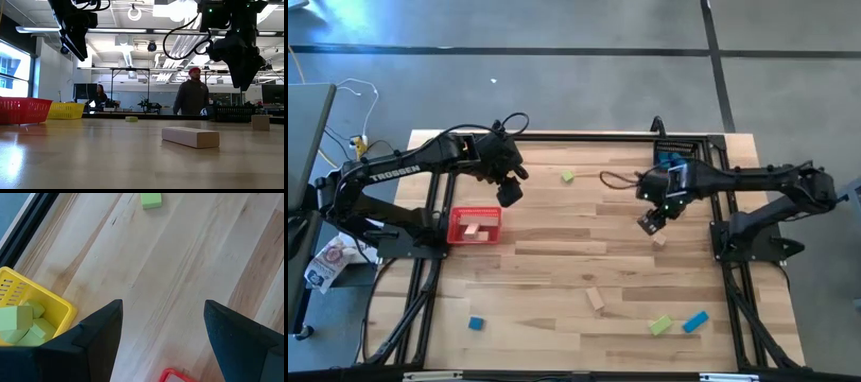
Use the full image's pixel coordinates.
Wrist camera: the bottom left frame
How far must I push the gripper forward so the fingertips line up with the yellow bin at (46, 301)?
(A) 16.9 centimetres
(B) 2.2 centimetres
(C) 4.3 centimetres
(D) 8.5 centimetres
A
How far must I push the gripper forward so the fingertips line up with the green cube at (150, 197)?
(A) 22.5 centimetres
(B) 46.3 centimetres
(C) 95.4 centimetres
A
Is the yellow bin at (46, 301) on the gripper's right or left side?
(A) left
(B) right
A
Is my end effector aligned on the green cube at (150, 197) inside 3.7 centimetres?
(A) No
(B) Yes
A
